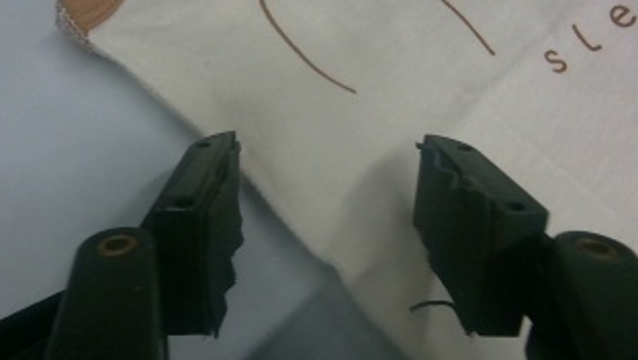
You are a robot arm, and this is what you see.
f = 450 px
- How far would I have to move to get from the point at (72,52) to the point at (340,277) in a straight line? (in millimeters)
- My estimate is 95 millimeters.
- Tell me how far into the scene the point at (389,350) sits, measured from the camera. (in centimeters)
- Depth: 9.9 centimeters.
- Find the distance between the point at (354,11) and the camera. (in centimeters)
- 13.1 centimeters.
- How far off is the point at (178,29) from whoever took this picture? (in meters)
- The depth is 0.122 meters.
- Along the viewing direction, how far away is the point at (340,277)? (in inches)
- It's about 4.1 inches away.
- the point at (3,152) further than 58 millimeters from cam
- Yes.
